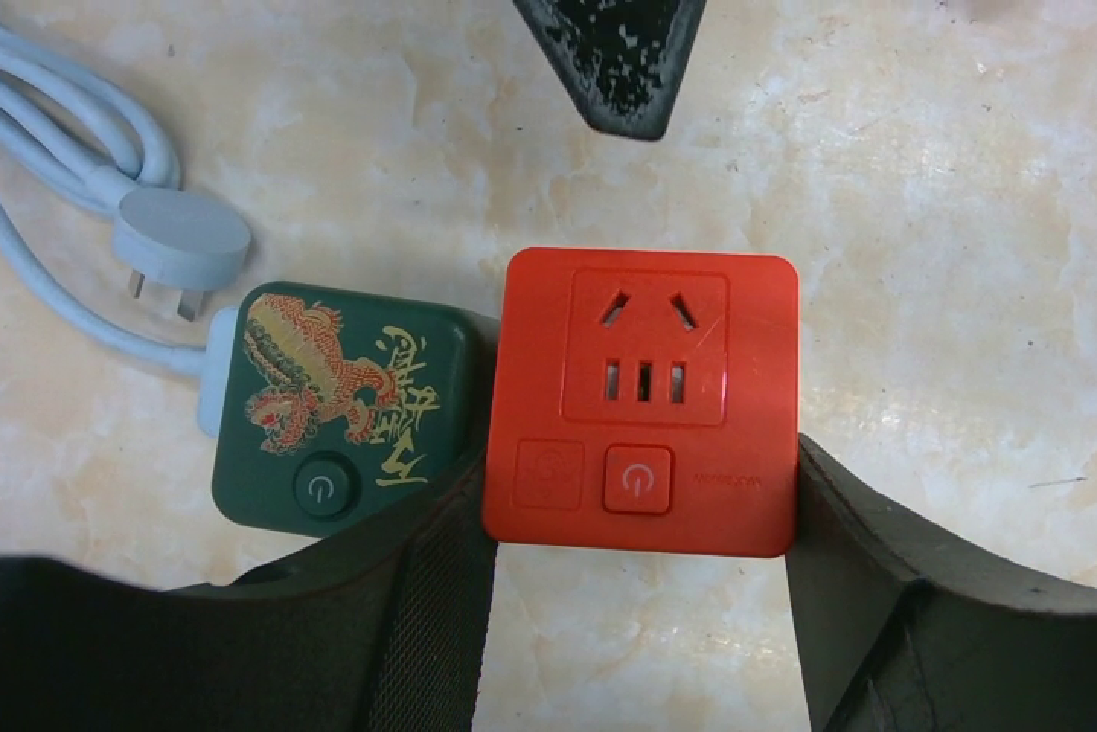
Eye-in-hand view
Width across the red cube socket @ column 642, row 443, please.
0.058 m

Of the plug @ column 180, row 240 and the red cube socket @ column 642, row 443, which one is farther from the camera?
The plug

